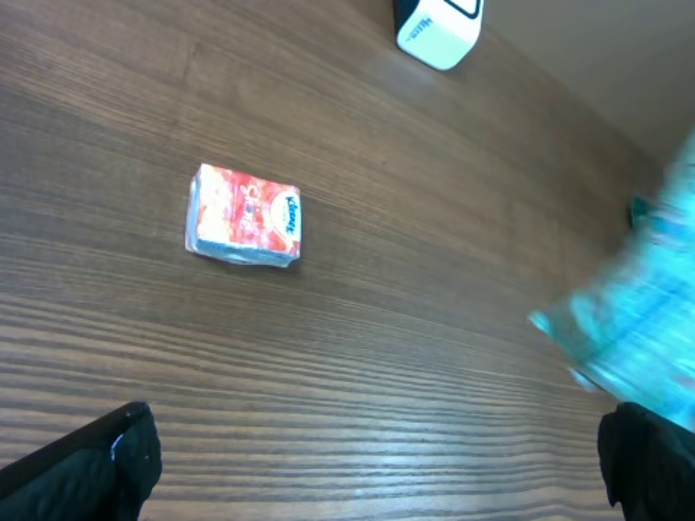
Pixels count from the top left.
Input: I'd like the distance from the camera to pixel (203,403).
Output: 28.8 cm
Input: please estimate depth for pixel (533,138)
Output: 64.0 cm
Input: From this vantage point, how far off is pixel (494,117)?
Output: 59.6 cm
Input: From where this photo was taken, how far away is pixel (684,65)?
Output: 69.9 cm
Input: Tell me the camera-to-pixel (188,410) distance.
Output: 28.2 cm
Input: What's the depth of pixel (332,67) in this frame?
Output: 44.9 cm
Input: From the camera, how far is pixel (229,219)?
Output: 30.5 cm
